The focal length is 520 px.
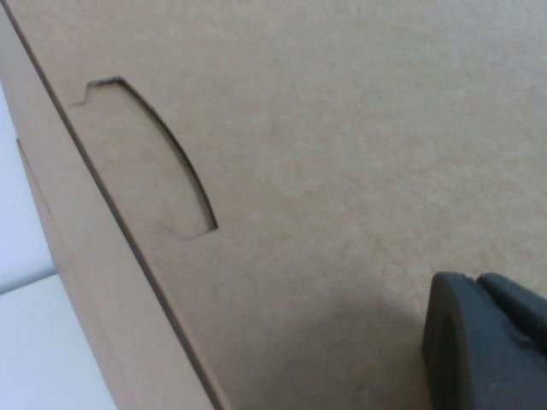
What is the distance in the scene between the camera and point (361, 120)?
0.155 m

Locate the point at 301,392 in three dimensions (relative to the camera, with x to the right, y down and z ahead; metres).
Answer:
(0.005, 0.037, 0.105)

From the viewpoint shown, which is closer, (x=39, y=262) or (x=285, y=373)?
(x=285, y=373)

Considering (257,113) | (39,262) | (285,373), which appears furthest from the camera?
(39,262)

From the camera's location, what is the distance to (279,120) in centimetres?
15.0

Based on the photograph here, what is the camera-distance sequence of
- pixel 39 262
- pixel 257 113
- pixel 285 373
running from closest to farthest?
pixel 285 373
pixel 257 113
pixel 39 262

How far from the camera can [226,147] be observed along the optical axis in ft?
0.469

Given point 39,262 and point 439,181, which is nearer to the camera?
point 439,181

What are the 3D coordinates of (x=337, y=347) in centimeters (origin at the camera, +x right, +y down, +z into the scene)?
(1.3, 3.0, 11.3)

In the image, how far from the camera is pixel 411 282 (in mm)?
124

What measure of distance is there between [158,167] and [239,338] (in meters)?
0.051

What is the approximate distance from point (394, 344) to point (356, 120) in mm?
69

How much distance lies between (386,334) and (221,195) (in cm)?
5.3

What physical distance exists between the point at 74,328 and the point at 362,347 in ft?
1.136

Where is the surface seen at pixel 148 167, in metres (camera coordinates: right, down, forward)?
(-0.033, -0.011, 0.136)

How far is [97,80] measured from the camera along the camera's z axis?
15.2 centimetres

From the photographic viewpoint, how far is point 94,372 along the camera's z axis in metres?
0.386

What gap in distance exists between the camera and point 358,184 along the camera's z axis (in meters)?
0.142

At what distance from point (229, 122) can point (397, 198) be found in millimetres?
52

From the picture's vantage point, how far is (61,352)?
1.289ft

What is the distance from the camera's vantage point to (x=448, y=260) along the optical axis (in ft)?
0.426
